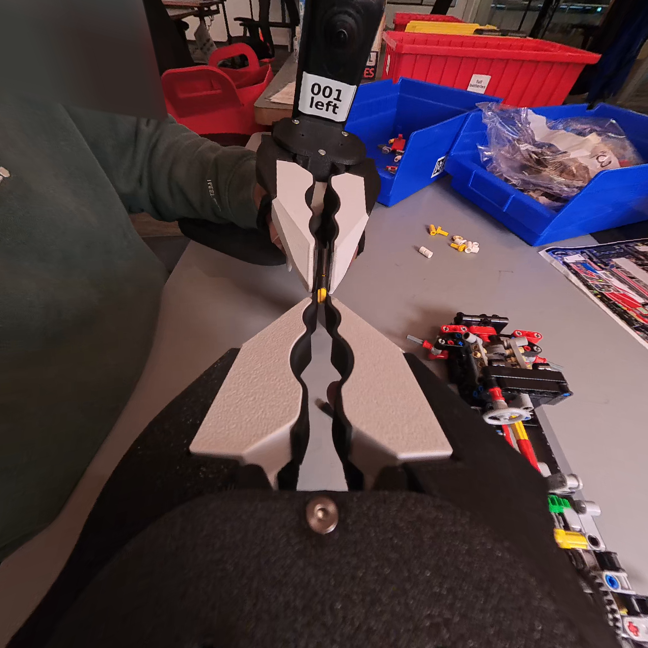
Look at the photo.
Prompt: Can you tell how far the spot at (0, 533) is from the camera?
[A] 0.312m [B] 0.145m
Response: [B]

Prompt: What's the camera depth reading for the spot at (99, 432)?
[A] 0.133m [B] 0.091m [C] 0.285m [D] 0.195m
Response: [D]

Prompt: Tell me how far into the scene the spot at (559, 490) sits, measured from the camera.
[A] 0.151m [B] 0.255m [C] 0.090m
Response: [A]

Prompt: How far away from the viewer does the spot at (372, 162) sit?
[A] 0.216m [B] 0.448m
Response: [A]

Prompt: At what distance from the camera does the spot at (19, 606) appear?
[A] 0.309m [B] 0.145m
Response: [B]

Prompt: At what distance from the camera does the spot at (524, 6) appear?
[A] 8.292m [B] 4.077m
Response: [B]

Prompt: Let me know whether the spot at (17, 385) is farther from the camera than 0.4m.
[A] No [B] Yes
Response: [A]

